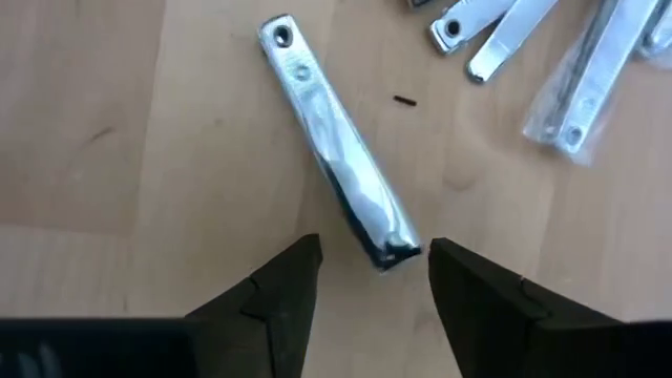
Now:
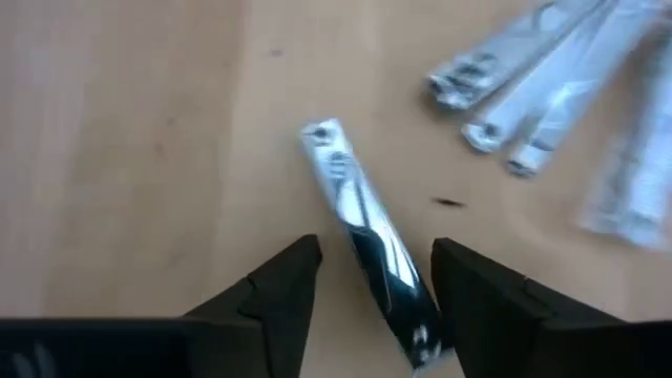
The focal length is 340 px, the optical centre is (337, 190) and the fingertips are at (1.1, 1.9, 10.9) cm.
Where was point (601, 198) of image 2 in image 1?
[546, 110]
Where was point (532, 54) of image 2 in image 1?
out of view
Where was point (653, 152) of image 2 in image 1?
[593, 68]
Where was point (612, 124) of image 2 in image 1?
[570, 24]
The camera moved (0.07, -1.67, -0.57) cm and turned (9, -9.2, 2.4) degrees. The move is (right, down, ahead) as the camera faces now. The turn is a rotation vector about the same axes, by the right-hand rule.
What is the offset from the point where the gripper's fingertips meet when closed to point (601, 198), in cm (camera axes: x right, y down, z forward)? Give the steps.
In image 1: (546, 110)
Lens distortion: small
Without the rotation = (546, 110) rotated by (-9, 9.2, -2.4) degrees = (620, 148)
Parallax in y = 148 - 198 = -50 px
Pixels from centre = 148 - 190 = -42 px
Depth = (focal length * move down - pixels from centre * move ahead) / parallax = (340 * (-1.67) - (-42) * (-0.57)) / (-50) = (-567.8 - 23.94) / (-50) = -591.74 / (-50) = 11.8 cm
Right of the camera = (x - centre x) * depth / focal length = (601 - 337) * 11.8 / 340 = 9.2 cm
Down from the camera = (y - centre y) * depth / focal length = (198 - 190) * 11.8 / 340 = 0.3 cm
Offset = (right, down, depth) - fingertips = (9.2, 0.3, 11.8) - (1.1, 1.9, 10.9) = (8.1, -1.6, 0.9) cm
If I closed now, would that point be between the fingertips? no
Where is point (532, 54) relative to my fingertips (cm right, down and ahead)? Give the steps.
In image 1: out of view, so can't triangulate
Depth by eye: about 10.9 cm
Right of the camera = (x - centre x) * depth / focal length = (532 - 337) * 10.9 / 340 = 6.3 cm
Down from the camera = (y - centre y) * depth / focal length = (54 - 190) * 10.9 / 340 = -4.4 cm
Offset = (right, down, depth) - fingertips = (6.3, -4.4, 10.9) - (1.1, 1.9, 10.9) = (5.2, -6.3, 0.0) cm
If I closed now, would that point be between the fingertips? no
